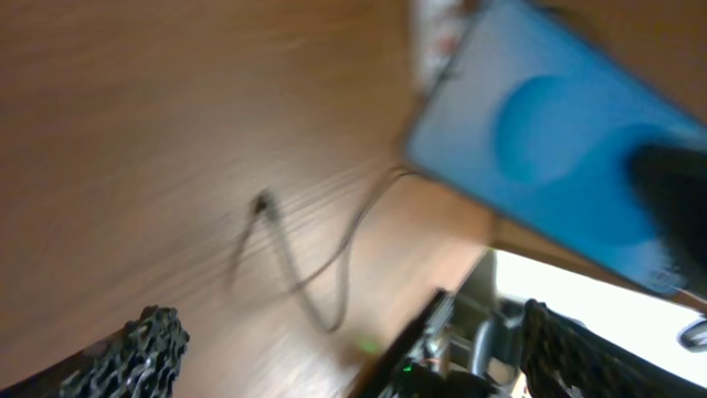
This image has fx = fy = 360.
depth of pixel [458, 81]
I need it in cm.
About 13.9 cm from the camera.
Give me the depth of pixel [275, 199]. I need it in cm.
32.9 cm.
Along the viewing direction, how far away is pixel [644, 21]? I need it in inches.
Maybe 24.7 in.
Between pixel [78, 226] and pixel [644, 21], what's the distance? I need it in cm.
About 86.0 cm.
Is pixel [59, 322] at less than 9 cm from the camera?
no
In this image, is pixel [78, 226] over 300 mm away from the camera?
no
